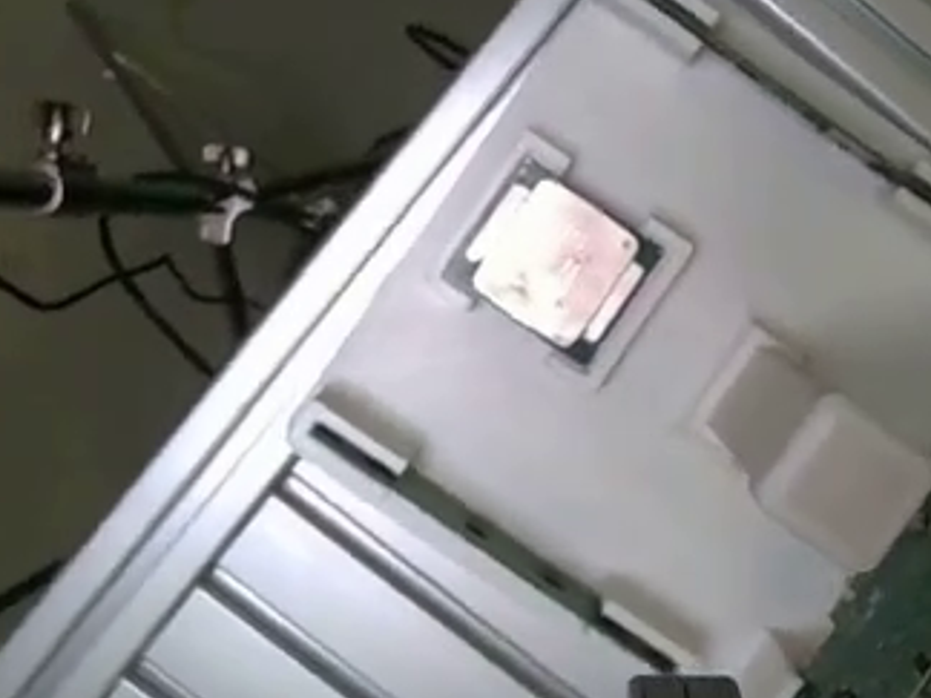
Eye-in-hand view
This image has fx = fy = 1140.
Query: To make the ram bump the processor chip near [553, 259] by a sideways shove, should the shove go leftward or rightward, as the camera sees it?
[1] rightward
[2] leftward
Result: 2
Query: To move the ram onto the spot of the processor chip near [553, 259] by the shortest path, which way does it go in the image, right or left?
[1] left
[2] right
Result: 1
